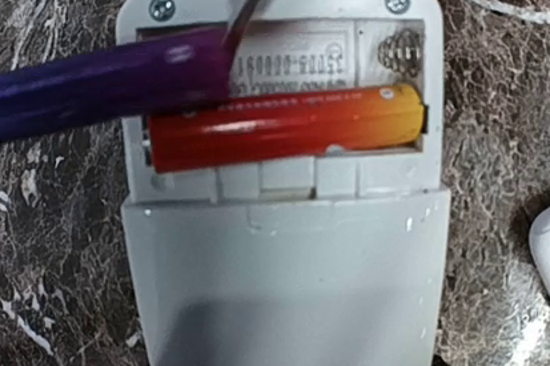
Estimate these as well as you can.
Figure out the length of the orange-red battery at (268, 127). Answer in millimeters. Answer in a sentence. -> Physically, the orange-red battery at (268, 127) is about 42 mm in length.
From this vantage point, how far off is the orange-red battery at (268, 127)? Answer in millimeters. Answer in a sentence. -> The estimated depth of the orange-red battery at (268, 127) from the camera is 66 mm.
